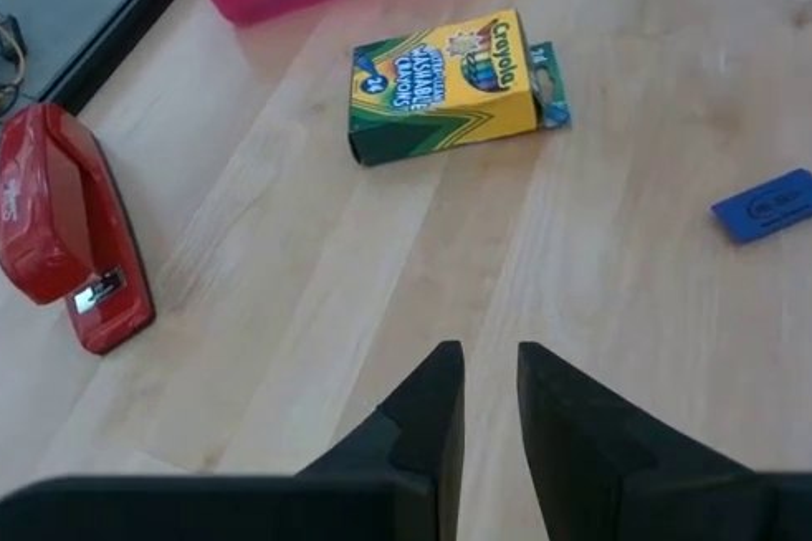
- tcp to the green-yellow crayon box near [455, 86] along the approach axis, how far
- 7.8 inches.
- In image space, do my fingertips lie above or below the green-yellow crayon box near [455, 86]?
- Below.
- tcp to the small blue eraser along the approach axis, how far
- 5.1 inches.
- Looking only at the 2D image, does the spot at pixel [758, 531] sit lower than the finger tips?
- Yes.
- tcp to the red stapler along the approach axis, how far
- 5.4 inches.
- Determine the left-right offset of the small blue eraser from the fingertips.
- Right 5.5 inches.
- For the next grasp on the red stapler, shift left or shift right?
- Left.
